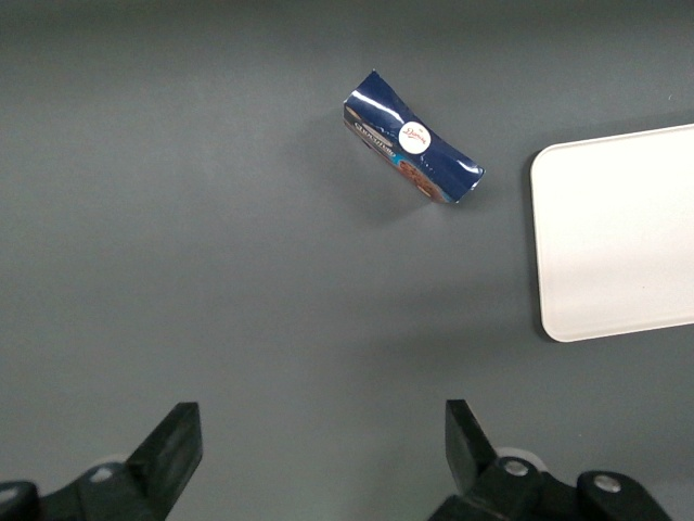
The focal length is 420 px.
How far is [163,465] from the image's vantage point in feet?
0.390

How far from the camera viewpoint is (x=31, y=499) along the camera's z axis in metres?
0.097

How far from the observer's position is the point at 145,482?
0.361ft

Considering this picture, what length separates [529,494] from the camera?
0.093 meters

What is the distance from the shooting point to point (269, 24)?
45.8 cm

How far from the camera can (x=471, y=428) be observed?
12.4 cm

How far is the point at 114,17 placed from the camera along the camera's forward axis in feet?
1.511

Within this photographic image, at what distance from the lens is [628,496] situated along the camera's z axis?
90mm

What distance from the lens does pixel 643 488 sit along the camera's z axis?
0.094 metres
